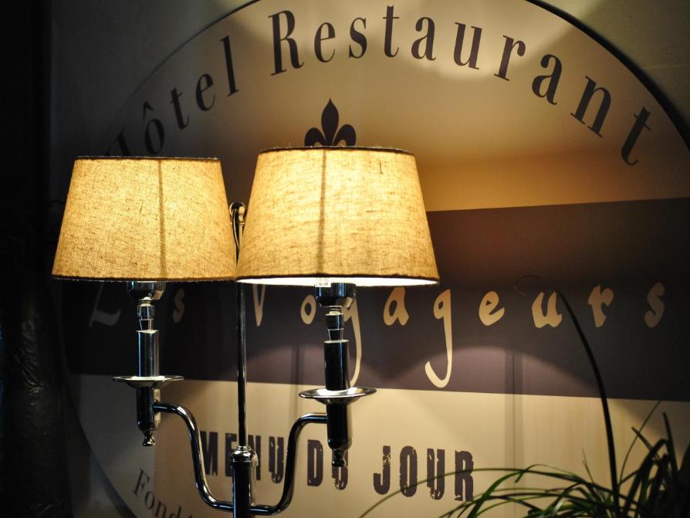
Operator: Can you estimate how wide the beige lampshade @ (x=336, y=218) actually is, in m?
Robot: It measures about 0.16 m.
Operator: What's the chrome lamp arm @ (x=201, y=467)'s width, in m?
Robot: Probably around 0.16 m.
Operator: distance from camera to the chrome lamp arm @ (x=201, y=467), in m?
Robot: 1.34 m, roughly.
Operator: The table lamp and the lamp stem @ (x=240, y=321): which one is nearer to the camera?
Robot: That would be the table lamp.
